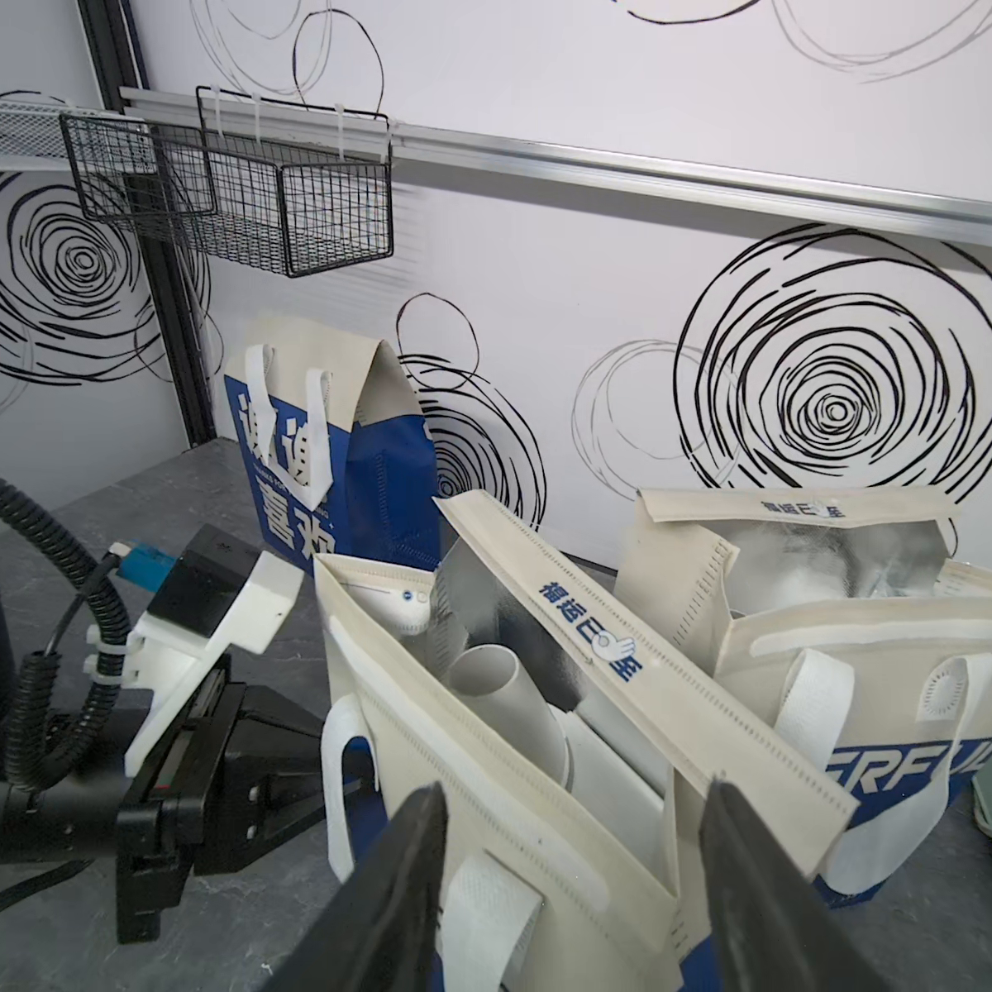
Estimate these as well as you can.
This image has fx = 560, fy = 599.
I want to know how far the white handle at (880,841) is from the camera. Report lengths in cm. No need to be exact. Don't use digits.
thirty-one centimetres
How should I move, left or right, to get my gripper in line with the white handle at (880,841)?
right
